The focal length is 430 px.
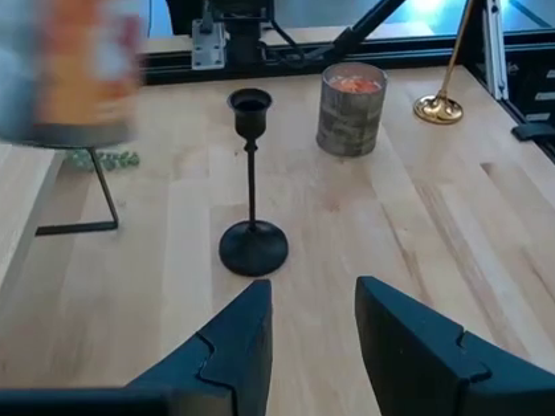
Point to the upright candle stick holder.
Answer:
(251, 184)

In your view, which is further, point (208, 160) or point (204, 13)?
point (204, 13)

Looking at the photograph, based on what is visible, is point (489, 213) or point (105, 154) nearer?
point (489, 213)

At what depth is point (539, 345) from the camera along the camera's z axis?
1.185ft

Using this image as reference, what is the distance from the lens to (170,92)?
660mm

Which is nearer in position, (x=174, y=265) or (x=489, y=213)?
(x=174, y=265)

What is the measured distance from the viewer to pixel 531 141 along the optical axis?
573mm

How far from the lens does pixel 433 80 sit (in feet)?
2.275

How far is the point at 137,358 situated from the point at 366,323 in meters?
0.303

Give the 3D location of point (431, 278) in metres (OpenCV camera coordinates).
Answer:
(0.147, 0.068, 0.410)

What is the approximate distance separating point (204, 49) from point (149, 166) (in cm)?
27.9

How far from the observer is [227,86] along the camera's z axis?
67.2cm

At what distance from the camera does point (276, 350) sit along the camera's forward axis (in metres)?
0.356

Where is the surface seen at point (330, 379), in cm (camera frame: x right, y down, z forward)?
(4.2, 13.7, 33.9)

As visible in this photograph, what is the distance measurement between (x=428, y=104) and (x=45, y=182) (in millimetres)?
519

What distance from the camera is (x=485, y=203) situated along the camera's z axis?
1.594 feet

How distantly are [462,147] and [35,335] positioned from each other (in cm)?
52.8

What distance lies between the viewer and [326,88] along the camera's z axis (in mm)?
509
